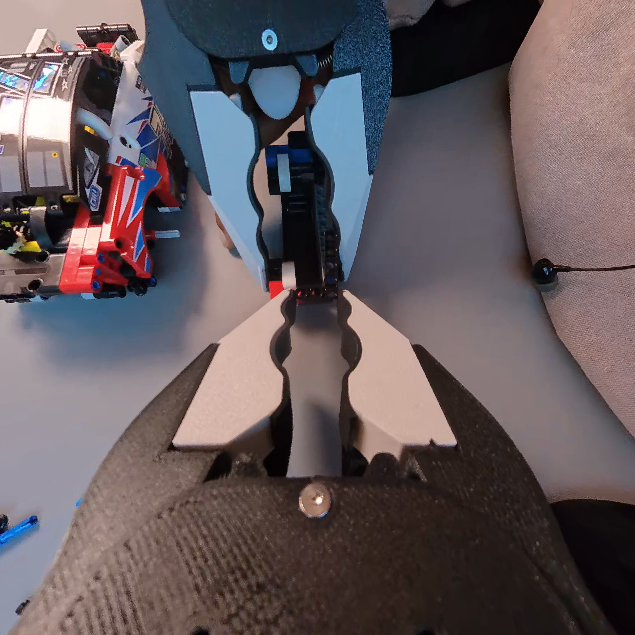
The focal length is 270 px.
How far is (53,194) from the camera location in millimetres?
138

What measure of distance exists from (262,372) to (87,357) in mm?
160

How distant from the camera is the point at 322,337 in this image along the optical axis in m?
0.175

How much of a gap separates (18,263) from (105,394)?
0.276ft

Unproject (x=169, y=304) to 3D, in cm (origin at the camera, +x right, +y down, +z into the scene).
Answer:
(-10.1, -0.9, 18.2)

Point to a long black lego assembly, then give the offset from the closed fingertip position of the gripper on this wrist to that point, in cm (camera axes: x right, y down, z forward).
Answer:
(302, 213), offset (-1.0, -5.7, 3.1)

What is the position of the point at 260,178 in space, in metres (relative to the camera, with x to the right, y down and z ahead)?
(-0.045, -0.110, 0.211)

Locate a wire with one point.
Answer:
[543, 271]

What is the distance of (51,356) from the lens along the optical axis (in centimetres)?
17.3

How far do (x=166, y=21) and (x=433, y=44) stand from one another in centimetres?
22.3

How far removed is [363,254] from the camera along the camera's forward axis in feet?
0.627

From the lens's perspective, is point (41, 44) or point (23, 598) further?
point (41, 44)

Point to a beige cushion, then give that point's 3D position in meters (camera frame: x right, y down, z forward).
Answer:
(584, 172), at (0.153, -0.083, 0.153)

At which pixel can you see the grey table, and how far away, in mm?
(429,206), 201 mm

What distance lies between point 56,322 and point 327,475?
0.203 metres

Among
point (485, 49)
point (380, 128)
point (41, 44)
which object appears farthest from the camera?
point (485, 49)

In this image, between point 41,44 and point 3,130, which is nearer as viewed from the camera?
point 3,130

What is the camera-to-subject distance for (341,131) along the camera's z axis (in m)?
0.125

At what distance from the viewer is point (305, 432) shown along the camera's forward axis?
15.9 cm

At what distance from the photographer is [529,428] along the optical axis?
0.157 meters

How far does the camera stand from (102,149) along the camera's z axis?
15.2cm
